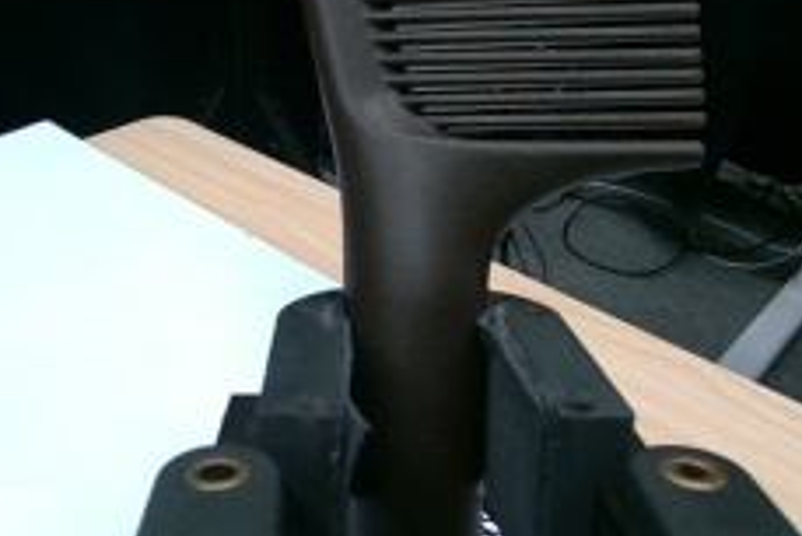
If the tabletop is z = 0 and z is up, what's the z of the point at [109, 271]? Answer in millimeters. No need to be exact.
0 millimeters
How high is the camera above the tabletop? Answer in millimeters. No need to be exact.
222 millimeters
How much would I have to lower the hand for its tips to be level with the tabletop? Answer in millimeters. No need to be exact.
149 millimeters
